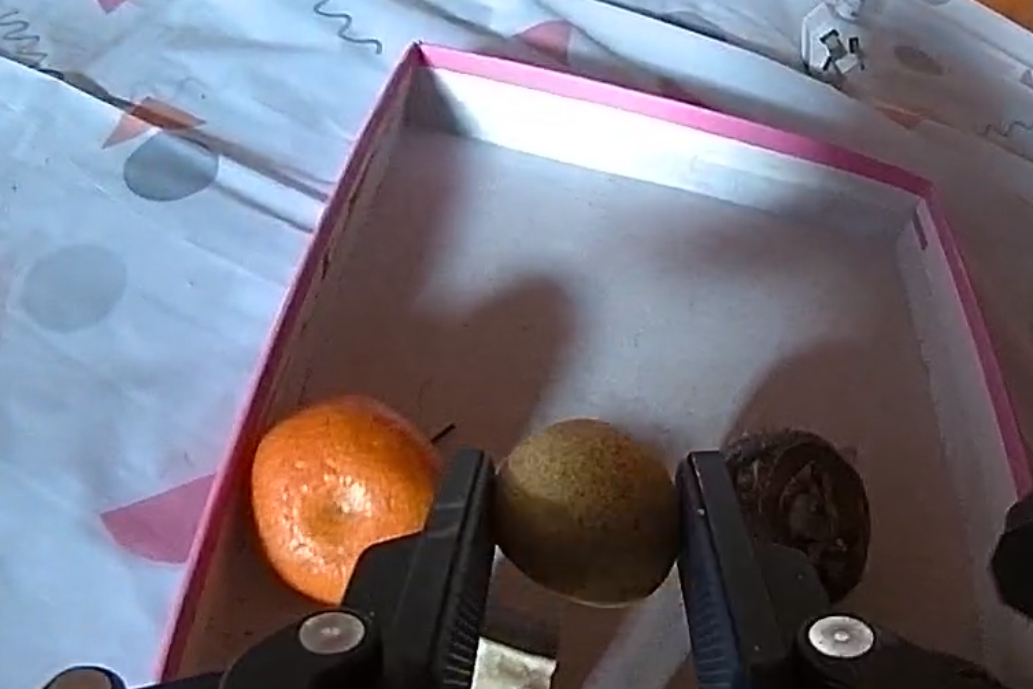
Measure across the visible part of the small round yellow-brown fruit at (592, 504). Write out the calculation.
Real size ≈ 2.3 cm
Endpoints: (546, 586), (631, 438)
Size in the image = sqrt((631 - 546)^2 + (586 - 438)^2) = 171 px
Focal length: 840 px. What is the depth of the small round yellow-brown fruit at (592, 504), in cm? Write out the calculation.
Depth = focal length * real size / size in the image = 840 * 2.3 / 171 = 11.3 cm
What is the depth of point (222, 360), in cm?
19.6
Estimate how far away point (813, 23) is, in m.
0.377
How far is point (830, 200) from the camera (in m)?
0.285
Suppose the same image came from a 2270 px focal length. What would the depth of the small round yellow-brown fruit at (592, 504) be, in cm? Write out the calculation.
Depth = focal length * real size / size in the image = 2270 * 2.3 / 171 = 30.5 cm
